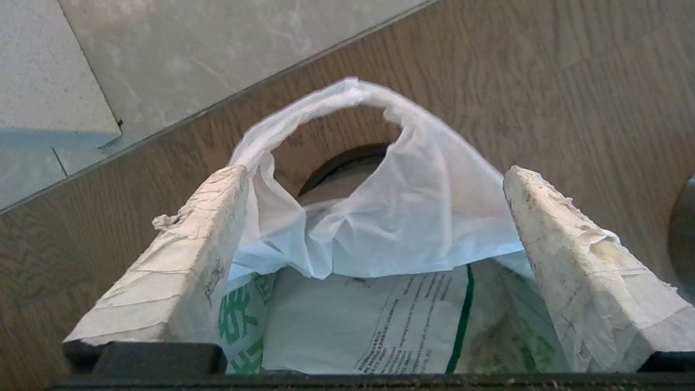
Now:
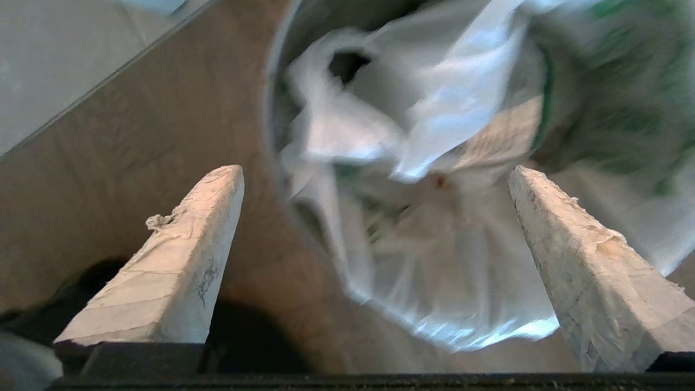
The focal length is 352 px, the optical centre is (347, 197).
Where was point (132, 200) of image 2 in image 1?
[32, 331]
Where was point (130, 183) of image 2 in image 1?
[32, 313]
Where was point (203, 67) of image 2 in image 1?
[130, 200]
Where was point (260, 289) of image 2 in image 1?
out of view
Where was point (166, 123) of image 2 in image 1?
[84, 252]
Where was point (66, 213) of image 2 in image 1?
out of view
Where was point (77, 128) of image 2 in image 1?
out of view
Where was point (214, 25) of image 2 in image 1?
[146, 161]
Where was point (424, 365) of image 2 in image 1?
out of view
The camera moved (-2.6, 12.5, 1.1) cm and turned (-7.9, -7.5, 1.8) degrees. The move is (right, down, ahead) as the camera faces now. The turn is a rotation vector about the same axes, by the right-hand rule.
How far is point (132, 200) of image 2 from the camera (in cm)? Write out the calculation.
Same point in image 1: (32, 331)
Lens distortion: small
With the camera's turn undone = (32, 331) rotated by (7.9, 7.5, -1.8) degrees = (120, 276)
Shift in y = 276 - 200 = 76 px
Pixels from centre = 276 - 197 = 79 px
Depth = (focal length * move down - pixels from centre * move ahead) / shift = (352 * 12.5 - 79 * 1.1) / 76 = (4400 - 86.9) / 76 = 4313.1 / 76 = 56.8 cm
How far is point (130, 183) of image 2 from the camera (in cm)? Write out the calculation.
Same point in image 1: (32, 313)
Lens distortion: small
With the camera's turn undone = (32, 313) rotated by (7.9, 7.5, -1.8) degrees = (118, 261)
Shift in y = 261 - 183 = 78 px
Pixels from centre = 261 - 197 = 64 px
Depth = (focal length * move down - pixels from centre * move ahead) / shift = (352 * 12.5 - 64 * 1.1) / 78 = (4400 - 70.4) / 78 = 4329.6 / 78 = 55.5 cm
